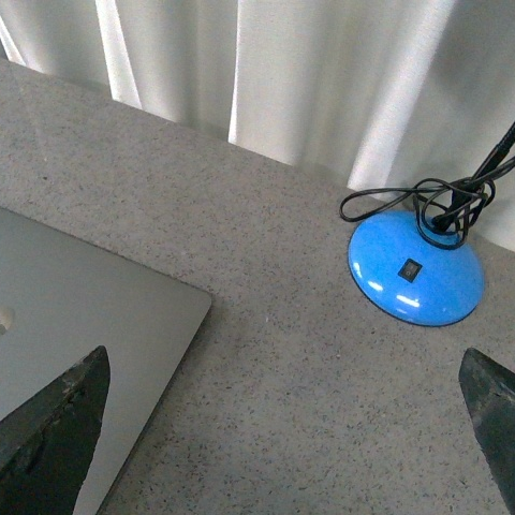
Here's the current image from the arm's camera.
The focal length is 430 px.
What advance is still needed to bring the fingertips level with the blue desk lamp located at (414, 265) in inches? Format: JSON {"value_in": 10.6}
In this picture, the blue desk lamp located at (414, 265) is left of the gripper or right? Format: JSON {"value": "right"}
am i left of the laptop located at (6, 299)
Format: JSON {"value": false}
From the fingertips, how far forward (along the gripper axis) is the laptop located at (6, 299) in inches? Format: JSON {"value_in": 8.8}
